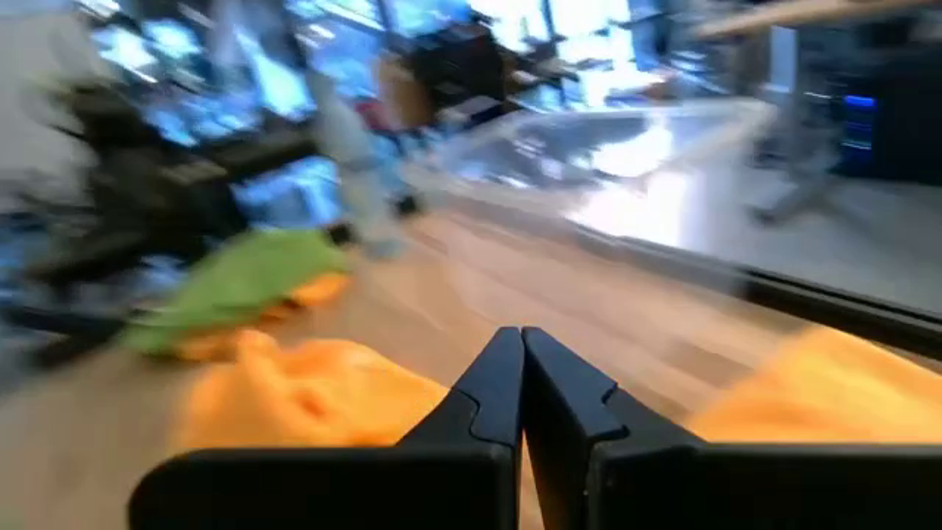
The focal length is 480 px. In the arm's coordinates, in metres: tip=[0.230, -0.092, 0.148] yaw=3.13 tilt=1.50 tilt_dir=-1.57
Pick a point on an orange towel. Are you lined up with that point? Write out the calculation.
Orange towel: at (835, 392)
Where the gripper would land if lowered vertically: below the image
Offset right in the image: about 0.133 m
Offset up in the image: about 0.087 m
Image right, in the arm's axes = (cos(yaw), sin(yaw)) = (cos(3.13), sin(3.13)) = (-1.000, 0.012)
Image up, in the arm's axes = (-sin(yaw), cos(yaw)) = (-0.012, -1.000)
Move = offset right * image right + offset up * image up = 0.133 * (-1.000, 0.012) + 0.087 * (-0.012, -1.000) = (-0.134, -0.085) m
Goal = tip + move = (0.230, -0.092) + (-0.134, -0.085) = (0.096, -0.177) m
Distance to move = sqrt((-0.134)^2 + (-0.085)^2) = 0.159 m
Lined up (within 0.02 m)? 0.159 >= 0.02, so no
